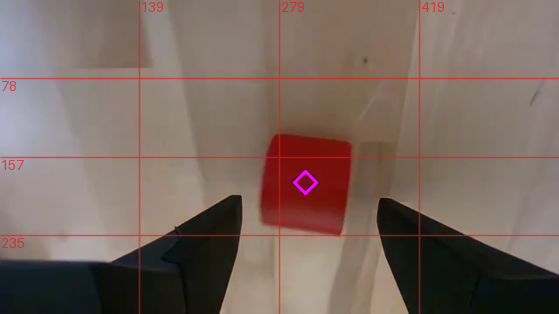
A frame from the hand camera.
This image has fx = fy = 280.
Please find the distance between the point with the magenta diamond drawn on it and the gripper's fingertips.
About 17 millimeters

